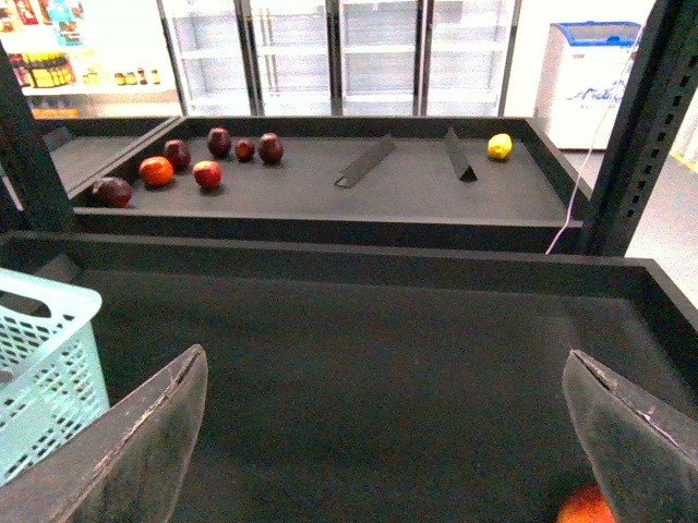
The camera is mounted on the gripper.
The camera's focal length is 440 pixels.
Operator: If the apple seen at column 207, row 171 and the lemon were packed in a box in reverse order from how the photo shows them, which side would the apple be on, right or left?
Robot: right
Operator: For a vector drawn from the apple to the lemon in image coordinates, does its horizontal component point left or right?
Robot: right
